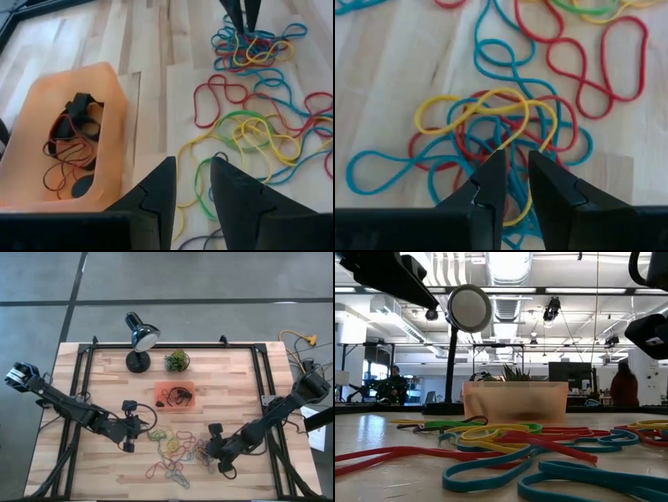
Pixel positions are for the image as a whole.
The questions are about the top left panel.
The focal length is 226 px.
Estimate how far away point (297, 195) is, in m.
0.23
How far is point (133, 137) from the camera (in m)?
0.31
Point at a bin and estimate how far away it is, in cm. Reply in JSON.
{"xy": [25, 118], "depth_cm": 29.4}
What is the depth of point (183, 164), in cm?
27.3
